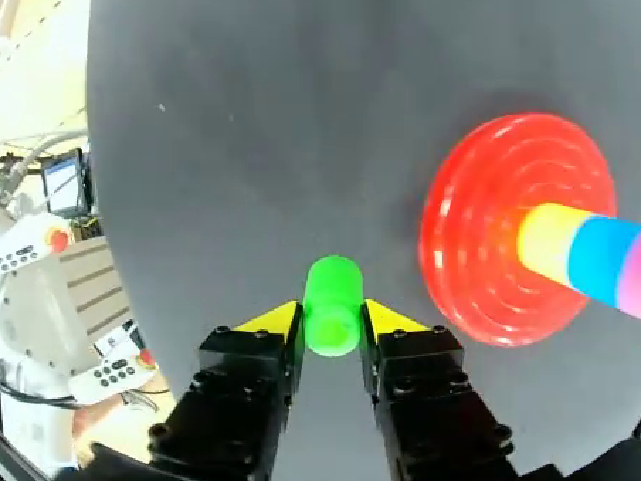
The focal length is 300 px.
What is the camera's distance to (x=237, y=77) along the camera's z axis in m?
0.18

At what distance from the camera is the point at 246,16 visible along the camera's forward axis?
0.545 feet

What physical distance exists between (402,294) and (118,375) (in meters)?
0.36

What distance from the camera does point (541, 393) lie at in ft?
0.70

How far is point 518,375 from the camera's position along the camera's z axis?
21.0cm

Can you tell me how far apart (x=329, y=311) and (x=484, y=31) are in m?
0.21

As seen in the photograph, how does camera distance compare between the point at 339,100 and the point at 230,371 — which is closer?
the point at 230,371

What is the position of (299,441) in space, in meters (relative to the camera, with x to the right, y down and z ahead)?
(-0.024, 0.199, 0.246)

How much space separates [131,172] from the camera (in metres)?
0.20

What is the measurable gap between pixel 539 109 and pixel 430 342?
193 millimetres

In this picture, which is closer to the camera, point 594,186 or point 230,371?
point 230,371

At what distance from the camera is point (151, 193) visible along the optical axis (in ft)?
0.67

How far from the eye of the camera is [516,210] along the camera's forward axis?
15.9cm

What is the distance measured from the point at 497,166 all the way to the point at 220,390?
179 millimetres

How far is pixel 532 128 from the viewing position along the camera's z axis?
148mm

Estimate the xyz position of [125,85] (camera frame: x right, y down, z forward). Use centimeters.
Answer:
(-16.8, -12.0, 18.7)

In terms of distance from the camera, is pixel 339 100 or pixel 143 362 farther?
pixel 143 362
